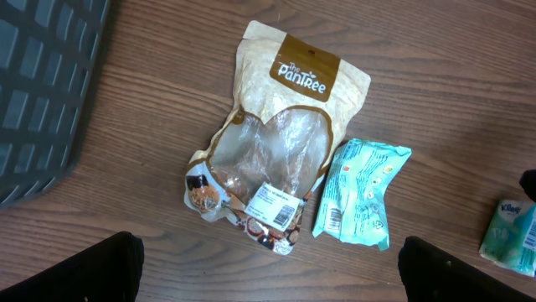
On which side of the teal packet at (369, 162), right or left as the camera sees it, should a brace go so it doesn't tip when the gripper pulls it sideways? Left
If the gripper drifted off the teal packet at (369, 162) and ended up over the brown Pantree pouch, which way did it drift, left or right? Left
